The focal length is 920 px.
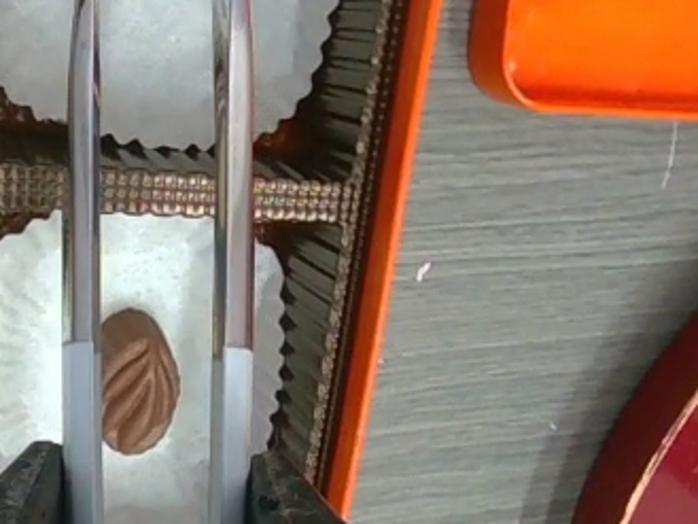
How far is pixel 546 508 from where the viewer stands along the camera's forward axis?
1.044ft

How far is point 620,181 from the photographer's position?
0.955ft

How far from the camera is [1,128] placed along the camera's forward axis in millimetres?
194

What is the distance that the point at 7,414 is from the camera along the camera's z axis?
21.8 centimetres

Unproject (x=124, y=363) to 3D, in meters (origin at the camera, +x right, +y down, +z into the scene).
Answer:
(-0.056, 0.025, 0.222)

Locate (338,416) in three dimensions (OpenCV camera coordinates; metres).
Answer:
(-0.003, 0.036, 0.212)

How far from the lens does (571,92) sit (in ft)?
0.894

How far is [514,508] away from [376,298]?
0.474 ft

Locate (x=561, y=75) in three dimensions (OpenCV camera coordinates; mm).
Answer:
(55, -50, 271)

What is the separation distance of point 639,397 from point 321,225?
152 millimetres

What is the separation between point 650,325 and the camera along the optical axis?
1.025 feet

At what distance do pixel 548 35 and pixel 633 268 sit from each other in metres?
0.080

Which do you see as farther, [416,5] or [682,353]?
[682,353]

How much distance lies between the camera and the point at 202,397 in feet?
0.789

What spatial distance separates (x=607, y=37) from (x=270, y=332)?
125 mm

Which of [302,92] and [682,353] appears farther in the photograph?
[682,353]

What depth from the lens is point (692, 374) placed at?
299mm

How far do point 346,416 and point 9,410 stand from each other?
85mm

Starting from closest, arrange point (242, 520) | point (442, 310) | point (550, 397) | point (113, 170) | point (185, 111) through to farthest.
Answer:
point (242, 520) < point (113, 170) < point (185, 111) < point (442, 310) < point (550, 397)

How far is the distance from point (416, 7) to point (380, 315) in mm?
61

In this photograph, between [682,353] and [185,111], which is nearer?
[185,111]

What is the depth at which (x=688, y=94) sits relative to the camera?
29.0 centimetres

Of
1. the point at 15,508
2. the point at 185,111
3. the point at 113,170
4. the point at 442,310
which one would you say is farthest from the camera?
the point at 442,310
